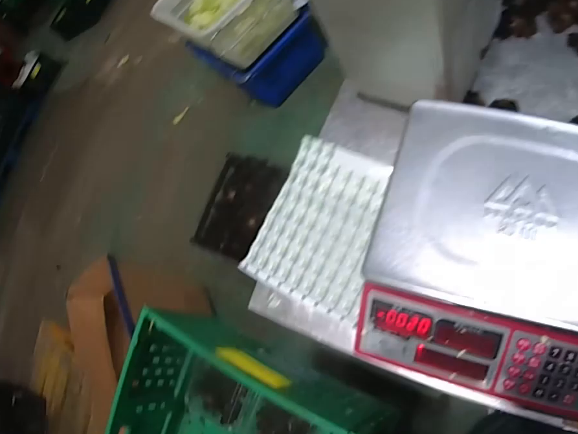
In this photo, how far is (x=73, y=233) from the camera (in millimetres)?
1863

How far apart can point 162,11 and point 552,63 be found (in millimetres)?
1404

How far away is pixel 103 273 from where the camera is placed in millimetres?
1203

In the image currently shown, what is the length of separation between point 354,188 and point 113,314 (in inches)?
38.38

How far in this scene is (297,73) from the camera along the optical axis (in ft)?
4.802

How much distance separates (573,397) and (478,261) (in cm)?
18.6

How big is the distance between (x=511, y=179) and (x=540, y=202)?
38 millimetres

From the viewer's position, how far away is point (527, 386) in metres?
0.329

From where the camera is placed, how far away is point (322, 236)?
1.773 feet

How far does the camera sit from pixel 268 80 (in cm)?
141.4

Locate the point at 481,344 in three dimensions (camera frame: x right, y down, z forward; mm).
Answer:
(192, 130, 354)

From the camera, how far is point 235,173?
1.286 meters

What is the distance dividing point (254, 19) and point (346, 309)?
1163mm

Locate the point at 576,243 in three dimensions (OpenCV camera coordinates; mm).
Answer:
(268, 24, 303)

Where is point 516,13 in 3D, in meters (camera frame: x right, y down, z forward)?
(0.346, -0.331, 0.495)

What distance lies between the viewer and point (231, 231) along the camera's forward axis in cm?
121.1

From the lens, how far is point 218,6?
1296 millimetres
